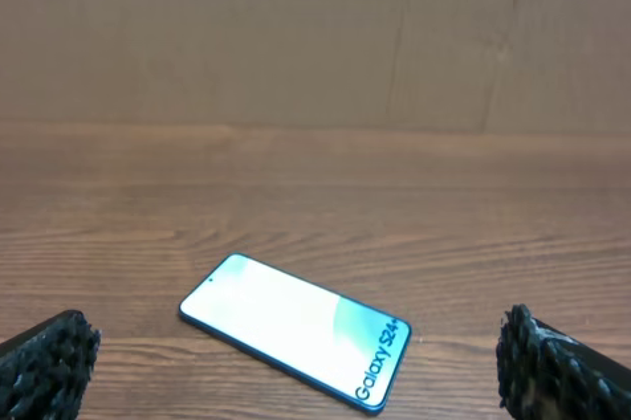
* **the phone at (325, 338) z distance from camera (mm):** 289
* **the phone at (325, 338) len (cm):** 15.1
